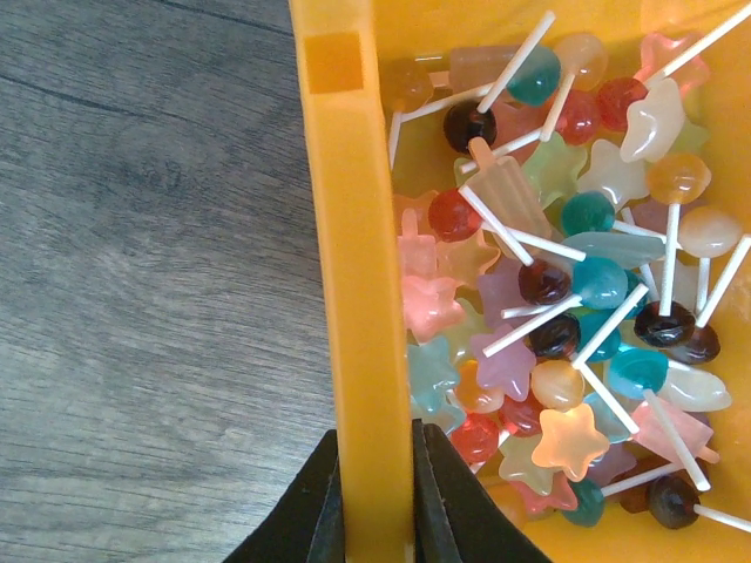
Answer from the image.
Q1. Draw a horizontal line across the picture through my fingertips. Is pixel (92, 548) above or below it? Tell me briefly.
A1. Pixel (92, 548) appears below the fingertips in the picture.

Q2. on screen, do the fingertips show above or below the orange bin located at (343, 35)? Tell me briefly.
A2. The fingertips appear below the orange bin located at (343, 35) in the picture.

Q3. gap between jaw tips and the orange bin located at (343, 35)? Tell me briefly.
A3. Close to 3.0 inches.

